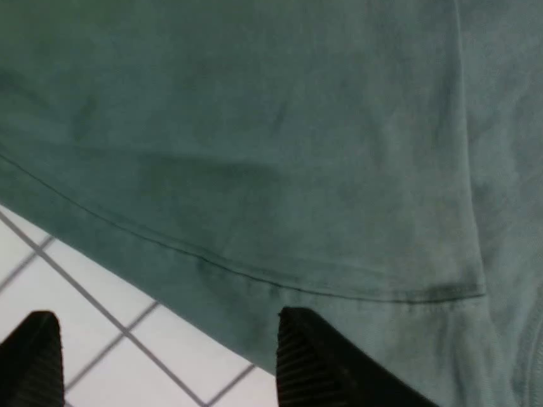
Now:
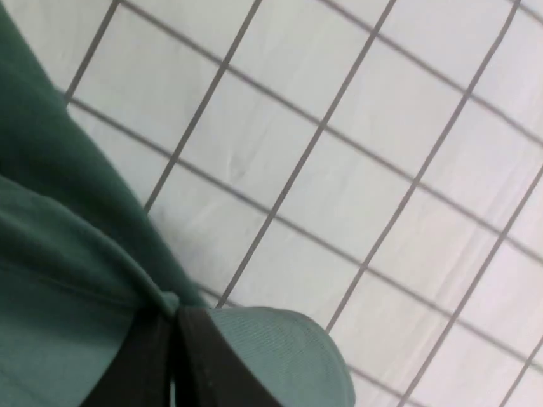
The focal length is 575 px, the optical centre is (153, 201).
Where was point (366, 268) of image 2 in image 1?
out of view
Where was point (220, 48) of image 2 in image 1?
out of view
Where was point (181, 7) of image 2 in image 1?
out of view
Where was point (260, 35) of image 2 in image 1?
out of view
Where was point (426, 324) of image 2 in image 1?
out of view
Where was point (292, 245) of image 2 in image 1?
out of view
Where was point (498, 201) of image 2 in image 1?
out of view
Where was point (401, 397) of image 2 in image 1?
out of view
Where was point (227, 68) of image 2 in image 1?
out of view
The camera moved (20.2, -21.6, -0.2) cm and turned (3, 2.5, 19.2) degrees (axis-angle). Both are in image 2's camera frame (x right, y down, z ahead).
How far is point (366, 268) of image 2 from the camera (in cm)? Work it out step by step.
Match in image 1: out of view, so can't triangulate
Depth ≈ 24.9 cm
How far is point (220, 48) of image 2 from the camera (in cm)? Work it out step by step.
Match in image 1: out of view, so can't triangulate
Depth ≈ 22.1 cm
